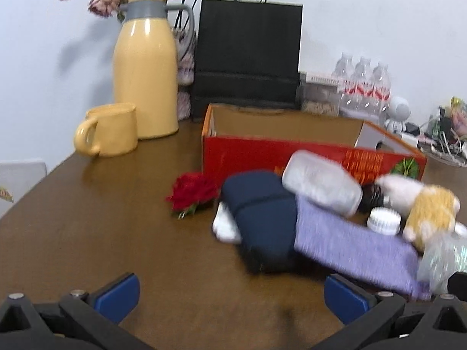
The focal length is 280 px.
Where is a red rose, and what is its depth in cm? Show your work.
Pixel: (193, 192)
Endpoints: (170, 203), (211, 179)
Size in the image = √((211 − 170)² + (203 − 179)²) = 48 px
True size ≈ 5.1 cm
Depth = focal length × true size ÷ size in the image = 280 × 5.1 ÷ 48 = 29.8 cm
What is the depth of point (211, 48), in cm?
61.1
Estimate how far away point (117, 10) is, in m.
0.476
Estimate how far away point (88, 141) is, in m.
0.449
